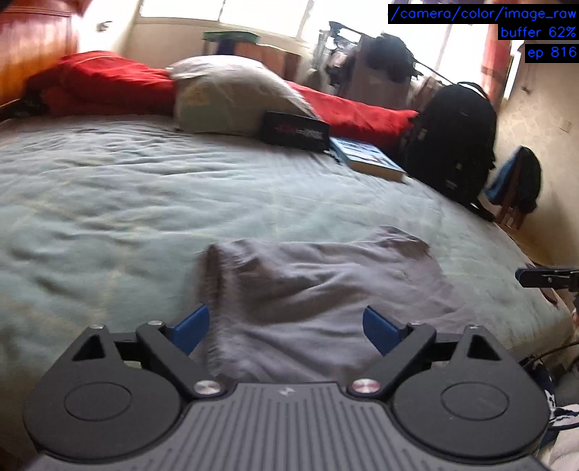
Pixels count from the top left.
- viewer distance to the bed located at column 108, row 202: 11.2 inches
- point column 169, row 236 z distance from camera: 10.5 inches
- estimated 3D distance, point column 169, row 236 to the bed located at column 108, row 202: 4.4 inches
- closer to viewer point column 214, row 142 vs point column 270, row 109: point column 214, row 142
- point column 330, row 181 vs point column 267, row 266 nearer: point column 267, row 266
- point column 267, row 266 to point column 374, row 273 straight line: 5.1 inches
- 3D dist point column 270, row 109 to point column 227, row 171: 13.4 inches
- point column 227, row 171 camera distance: 18.0 inches
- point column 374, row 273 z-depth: 11.4 inches
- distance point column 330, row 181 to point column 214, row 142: 11.1 inches
